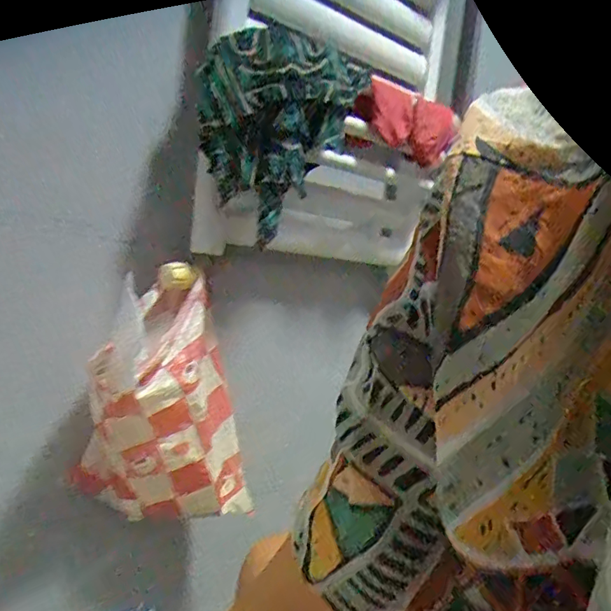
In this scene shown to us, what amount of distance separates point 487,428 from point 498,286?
0.186 feet

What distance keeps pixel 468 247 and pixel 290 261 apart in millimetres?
620

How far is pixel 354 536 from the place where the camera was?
24.4 centimetres

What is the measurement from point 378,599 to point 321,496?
0.180ft

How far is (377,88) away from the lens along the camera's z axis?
72.5 centimetres

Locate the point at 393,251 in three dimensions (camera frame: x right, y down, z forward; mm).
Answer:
(164, -102, 934)

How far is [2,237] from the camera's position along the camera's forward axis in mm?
445

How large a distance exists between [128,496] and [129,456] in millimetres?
81

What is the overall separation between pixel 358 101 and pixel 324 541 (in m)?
0.602

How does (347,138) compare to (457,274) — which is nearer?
(457,274)

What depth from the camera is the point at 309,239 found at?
826 millimetres

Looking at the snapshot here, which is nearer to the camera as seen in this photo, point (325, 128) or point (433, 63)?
point (325, 128)

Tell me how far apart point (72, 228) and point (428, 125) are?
0.545 meters

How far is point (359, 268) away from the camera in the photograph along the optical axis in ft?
3.063

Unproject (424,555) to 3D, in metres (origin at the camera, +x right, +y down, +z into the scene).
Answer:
(0.057, 0.120, 0.238)

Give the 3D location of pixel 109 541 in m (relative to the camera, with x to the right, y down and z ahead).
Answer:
(-0.303, 0.364, 0.768)

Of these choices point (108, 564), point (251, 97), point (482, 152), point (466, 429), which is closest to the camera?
point (466, 429)

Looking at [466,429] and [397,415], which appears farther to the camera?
[397,415]

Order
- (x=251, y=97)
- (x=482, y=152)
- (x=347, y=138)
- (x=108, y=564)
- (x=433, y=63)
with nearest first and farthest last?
(x=482, y=152)
(x=251, y=97)
(x=347, y=138)
(x=108, y=564)
(x=433, y=63)

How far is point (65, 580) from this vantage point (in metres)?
0.727

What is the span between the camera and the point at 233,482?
72.2cm

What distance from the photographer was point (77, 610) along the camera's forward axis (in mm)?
738

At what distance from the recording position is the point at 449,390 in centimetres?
20.5
